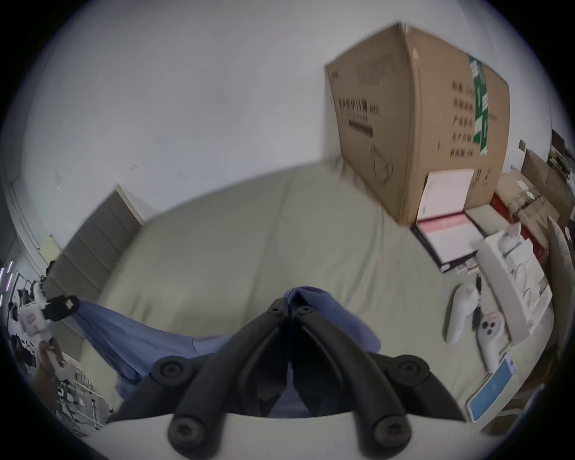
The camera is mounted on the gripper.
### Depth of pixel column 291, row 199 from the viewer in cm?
64.3cm

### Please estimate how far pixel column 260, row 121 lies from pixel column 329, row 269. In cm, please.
75.7cm

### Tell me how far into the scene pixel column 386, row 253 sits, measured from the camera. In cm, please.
36.2cm

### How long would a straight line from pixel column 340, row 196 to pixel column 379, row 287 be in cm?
36.1cm

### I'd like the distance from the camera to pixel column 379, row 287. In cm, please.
30.9cm

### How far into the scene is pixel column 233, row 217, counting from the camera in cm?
65.9cm

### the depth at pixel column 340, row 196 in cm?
57.9cm

